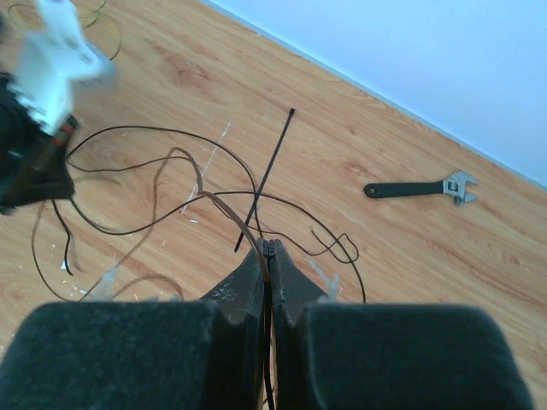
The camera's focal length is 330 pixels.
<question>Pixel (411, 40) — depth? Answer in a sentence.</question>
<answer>The estimated depth of pixel (411, 40) from the camera is 49.1 centimetres.</answer>
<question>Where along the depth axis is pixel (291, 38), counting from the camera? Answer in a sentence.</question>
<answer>Seen from the camera, pixel (291, 38) lies at a depth of 59.0 centimetres.</answer>
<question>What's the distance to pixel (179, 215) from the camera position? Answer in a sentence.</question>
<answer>The range from the camera to pixel (179, 215) is 44.1 centimetres.</answer>
